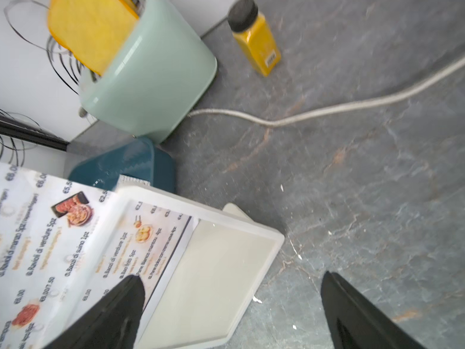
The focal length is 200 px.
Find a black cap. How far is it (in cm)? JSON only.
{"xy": [242, 13], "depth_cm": 27.1}
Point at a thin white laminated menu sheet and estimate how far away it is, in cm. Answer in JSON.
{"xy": [50, 238], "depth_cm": 13.2}
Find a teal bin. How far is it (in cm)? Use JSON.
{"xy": [138, 160], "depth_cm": 46.3}
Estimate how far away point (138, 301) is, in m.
0.09
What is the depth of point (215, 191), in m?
0.36
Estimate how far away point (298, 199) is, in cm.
28.0
